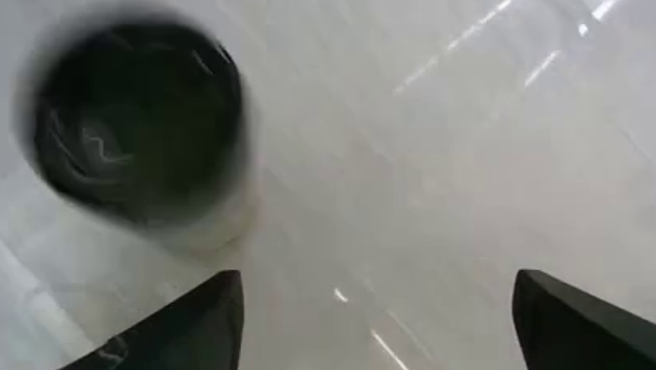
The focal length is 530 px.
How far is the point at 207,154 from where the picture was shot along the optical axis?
0.332 feet

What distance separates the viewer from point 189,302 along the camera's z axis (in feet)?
0.290

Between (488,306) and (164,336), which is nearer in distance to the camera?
(164,336)

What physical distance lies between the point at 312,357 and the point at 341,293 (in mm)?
28

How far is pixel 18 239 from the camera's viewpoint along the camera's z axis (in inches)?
7.60

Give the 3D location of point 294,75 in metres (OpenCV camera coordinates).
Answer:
(-0.014, -0.046, 0.226)

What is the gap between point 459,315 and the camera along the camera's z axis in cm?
22.0

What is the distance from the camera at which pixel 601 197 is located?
0.798 ft

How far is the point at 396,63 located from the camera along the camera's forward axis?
23.6 centimetres

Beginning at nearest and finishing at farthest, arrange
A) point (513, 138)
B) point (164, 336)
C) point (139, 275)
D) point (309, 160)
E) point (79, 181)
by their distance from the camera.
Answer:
1. point (164, 336)
2. point (79, 181)
3. point (139, 275)
4. point (309, 160)
5. point (513, 138)

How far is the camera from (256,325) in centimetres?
20.3

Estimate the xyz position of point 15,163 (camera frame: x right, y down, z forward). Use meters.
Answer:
(-0.117, -0.008, 0.198)

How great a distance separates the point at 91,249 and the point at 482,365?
0.164 meters

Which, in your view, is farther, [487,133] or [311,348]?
[487,133]

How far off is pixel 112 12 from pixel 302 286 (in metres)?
0.135

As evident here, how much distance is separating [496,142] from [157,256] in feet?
0.505

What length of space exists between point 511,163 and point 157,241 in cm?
15.6

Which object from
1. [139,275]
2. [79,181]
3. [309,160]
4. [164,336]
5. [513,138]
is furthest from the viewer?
[513,138]

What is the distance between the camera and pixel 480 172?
0.234 metres

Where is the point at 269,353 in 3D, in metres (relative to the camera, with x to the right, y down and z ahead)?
(-0.023, 0.066, 0.202)

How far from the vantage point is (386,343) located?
212 mm

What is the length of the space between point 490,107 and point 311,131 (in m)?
0.085

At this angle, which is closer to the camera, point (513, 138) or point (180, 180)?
point (180, 180)
